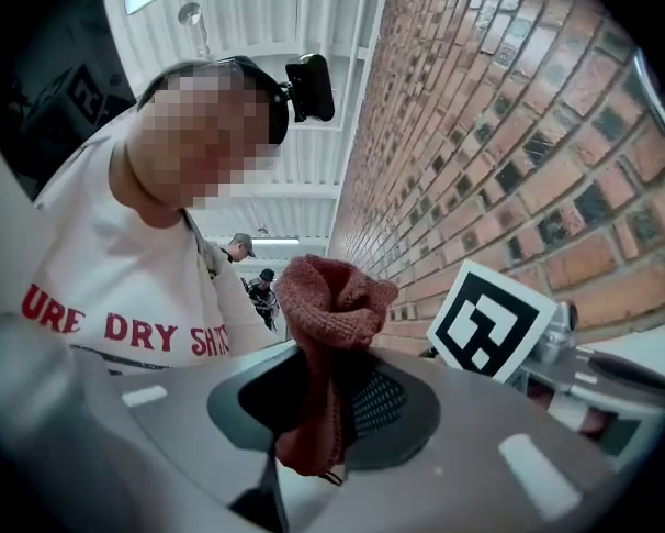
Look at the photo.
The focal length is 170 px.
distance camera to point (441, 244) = 39.8 cm.
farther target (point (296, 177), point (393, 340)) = Point (296, 177).
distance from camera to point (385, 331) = 73.2 cm.
